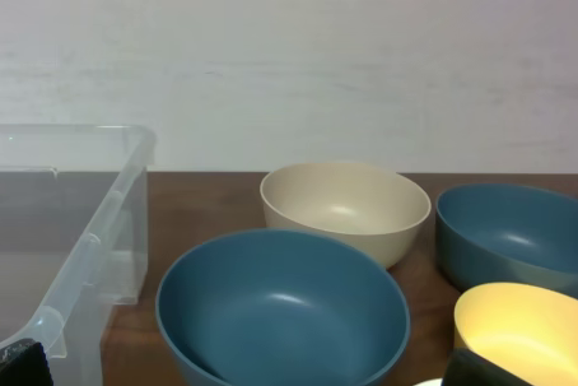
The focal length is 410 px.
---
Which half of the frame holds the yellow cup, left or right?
right
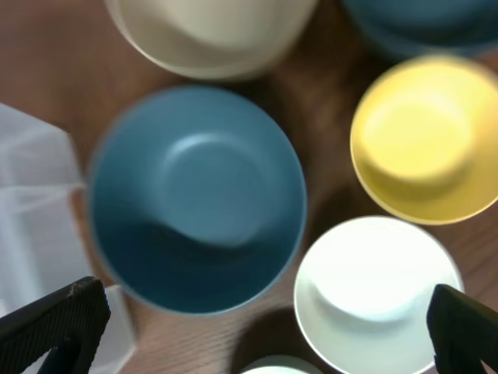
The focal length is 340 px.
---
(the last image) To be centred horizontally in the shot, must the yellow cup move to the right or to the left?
left
